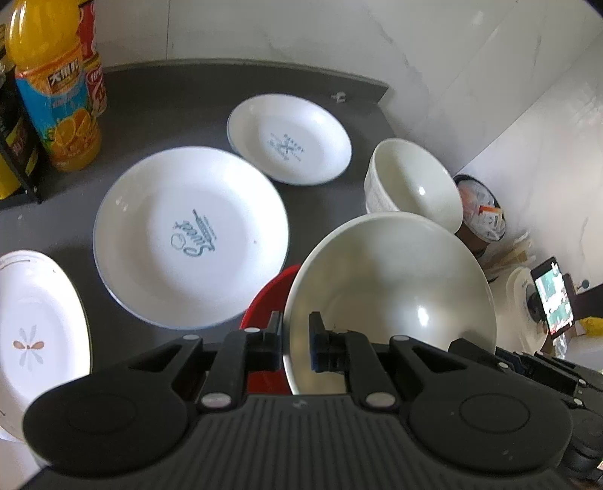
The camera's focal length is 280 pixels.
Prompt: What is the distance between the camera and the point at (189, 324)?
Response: 0.228 m.

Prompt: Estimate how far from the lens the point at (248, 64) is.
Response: 0.377 m.

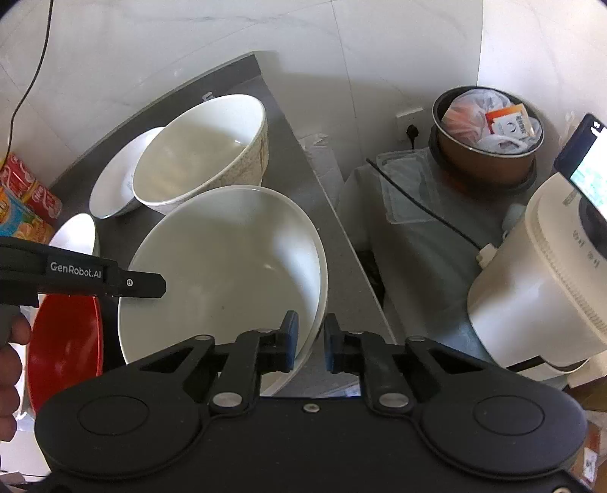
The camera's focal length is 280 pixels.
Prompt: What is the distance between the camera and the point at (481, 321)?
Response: 0.360 m.

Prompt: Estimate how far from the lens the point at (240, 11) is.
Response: 0.335 m.

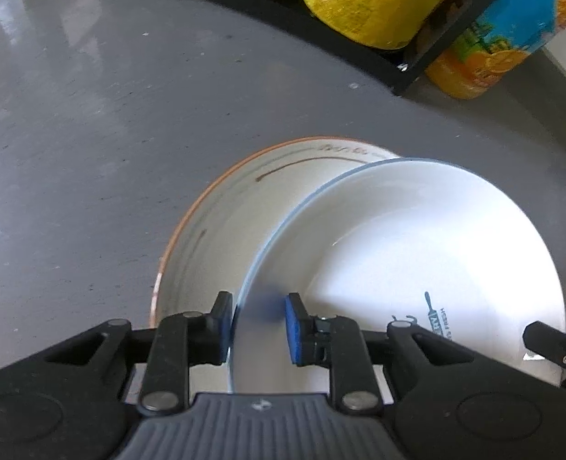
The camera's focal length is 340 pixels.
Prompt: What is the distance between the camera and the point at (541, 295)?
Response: 0.162 m.

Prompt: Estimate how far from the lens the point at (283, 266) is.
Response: 0.154 m.

